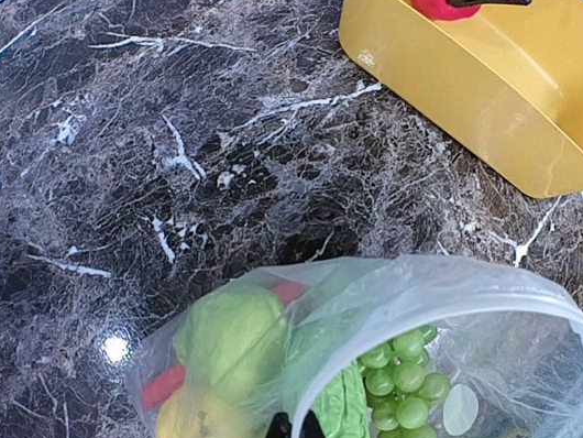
At what distance from the camera does the spot at (182, 206) appear (cm)? Just the number.

29.8

Is the spot at (444, 72) more distant from the camera than 50 cm? Reply YES or NO.

NO

35 cm — is the spot at (120, 430) closer than that to the camera? Reply YES or NO.

YES

